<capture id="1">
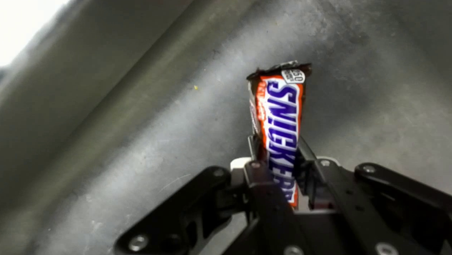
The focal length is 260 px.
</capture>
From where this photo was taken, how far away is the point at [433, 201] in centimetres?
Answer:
9.7
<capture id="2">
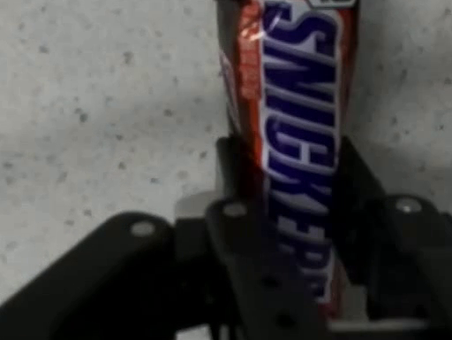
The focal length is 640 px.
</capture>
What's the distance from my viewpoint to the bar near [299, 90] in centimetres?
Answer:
13.8
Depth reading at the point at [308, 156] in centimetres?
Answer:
14.4
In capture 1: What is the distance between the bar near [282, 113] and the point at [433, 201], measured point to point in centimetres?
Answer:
7.1
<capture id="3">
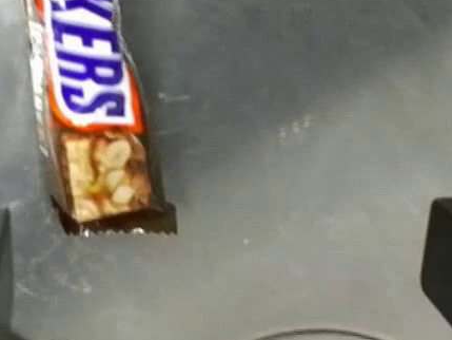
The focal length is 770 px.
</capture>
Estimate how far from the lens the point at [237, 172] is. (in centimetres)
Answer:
24.0
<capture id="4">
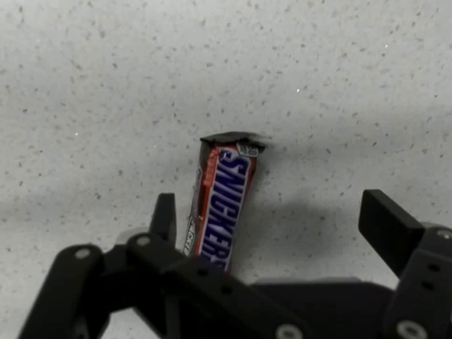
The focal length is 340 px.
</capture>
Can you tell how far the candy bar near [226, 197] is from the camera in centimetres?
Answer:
18.8
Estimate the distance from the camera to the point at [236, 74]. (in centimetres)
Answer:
19.3
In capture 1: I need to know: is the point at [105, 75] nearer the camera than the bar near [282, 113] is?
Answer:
no
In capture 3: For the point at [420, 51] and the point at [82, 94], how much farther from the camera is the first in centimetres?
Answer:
3.8
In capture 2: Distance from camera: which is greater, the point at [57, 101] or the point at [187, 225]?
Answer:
point at [57, 101]
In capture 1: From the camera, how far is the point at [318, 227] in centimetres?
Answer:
8.7
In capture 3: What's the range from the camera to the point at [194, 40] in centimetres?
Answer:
22.2
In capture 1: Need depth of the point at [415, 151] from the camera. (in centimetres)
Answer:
23.0
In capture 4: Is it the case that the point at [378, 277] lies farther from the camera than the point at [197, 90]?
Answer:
yes
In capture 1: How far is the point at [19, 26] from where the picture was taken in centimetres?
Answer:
8.8
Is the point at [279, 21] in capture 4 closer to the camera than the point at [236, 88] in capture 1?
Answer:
yes
